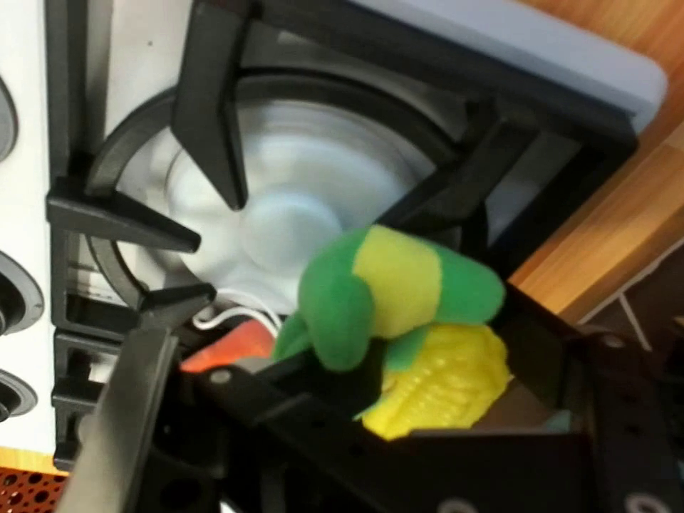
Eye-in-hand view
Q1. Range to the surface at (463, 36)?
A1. 121 millimetres.

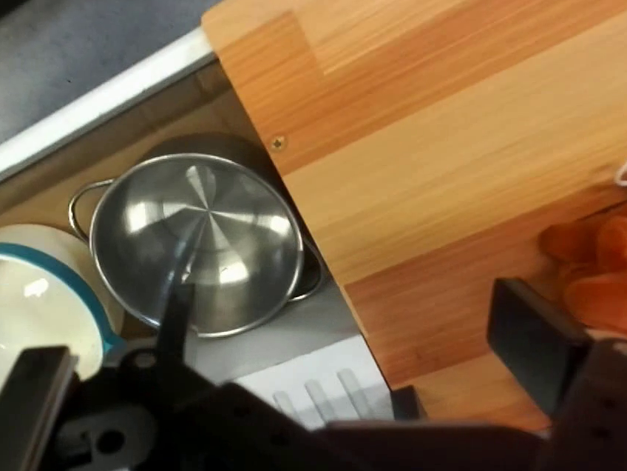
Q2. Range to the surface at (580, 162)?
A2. 236 millimetres.

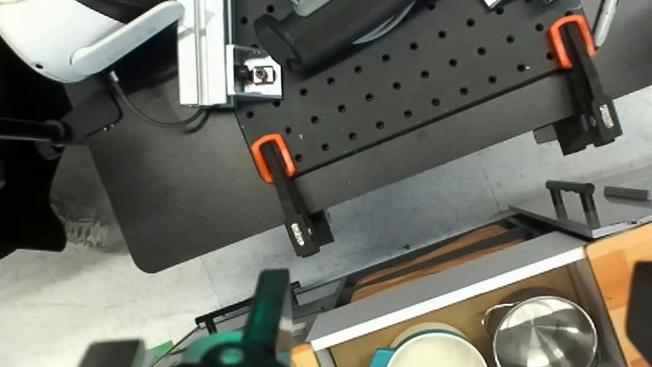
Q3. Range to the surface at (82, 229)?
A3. 1275 millimetres.

